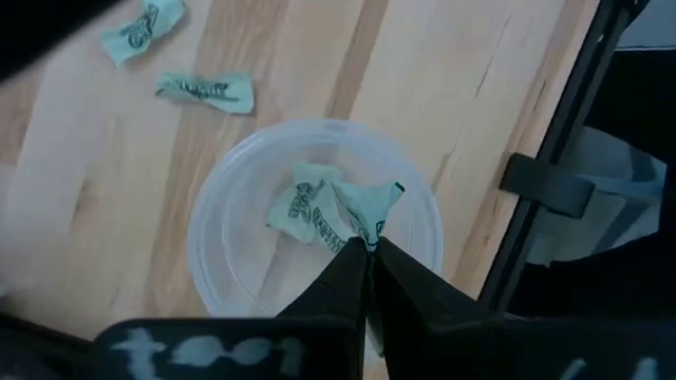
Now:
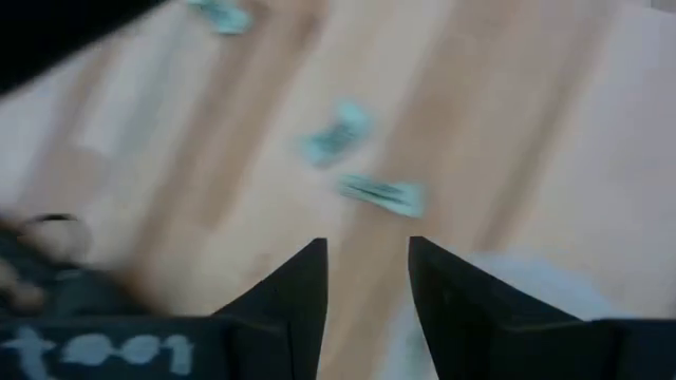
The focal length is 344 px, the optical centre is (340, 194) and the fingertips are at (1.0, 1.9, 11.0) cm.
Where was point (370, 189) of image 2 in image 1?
[191, 87]
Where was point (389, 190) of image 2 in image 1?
[212, 86]
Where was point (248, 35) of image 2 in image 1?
out of view
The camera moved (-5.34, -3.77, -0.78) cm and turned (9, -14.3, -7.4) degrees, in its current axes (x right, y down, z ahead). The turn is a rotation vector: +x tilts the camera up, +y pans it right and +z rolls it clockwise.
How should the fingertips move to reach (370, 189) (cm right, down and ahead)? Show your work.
Match in image 1: (191, 87)
Lens distortion: small
Without the rotation = (191, 87) rotated by (-9, 14.3, 7.4) degrees = (298, 138)
Shift in x = 298 - 370 = -72 px
Pixels from centre = 298 - 340 = -42 px
Depth = (focal length × move right - pixels from centre × move ahead) / shift = (344 × (-5.34) - (-42) × (-0.78)) / (-72) = (-1836.96 - 32.76) / (-72) = -1869.72 / (-72) = 26.0 cm
Right of the camera = (x - centre x) × depth / focal length = (370 - 340) × 26.0 / 344 = 2.3 cm
Down from the camera = (y - centre y) × depth / focal length = (189 - 194) × 26.0 / 344 = -0.4 cm
From the fingertips = (right, down, depth) - fingertips = (2.3, -0.4, 26.0) - (1.0, 1.9, 11.0) = (1.3, -2.3, 15.0) cm
Is that point where the fingertips would close? no
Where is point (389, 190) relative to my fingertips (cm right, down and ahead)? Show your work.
Match in image 1: (212, 86)
Lens distortion: small
Without the rotation = (212, 86) rotated by (-9, 14.3, 7.4) degrees = (316, 138)
Shift in x = 316 - 389 = -73 px
Pixels from centre = 316 - 340 = -24 px
Depth = (focal length × move right - pixels from centre × move ahead) / shift = (344 × (-5.34) - (-24) × (-0.78)) / (-73) = (-1836.96 - 18.72) / (-73) = -1855.68 / (-73) = 25.4 cm
Right of the camera = (x - centre x) × depth / focal length = (389 - 340) × 25.4 / 344 = 3.6 cm
Down from the camera = (y - centre y) × depth / focal length = (190 - 194) × 25.4 / 344 = -0.3 cm
From the fingertips = (right, down, depth) - fingertips = (3.6, -0.3, 25.4) - (1.0, 1.9, 11.0) = (2.6, -2.2, 14.4) cm
Is that point where the fingertips would close? no
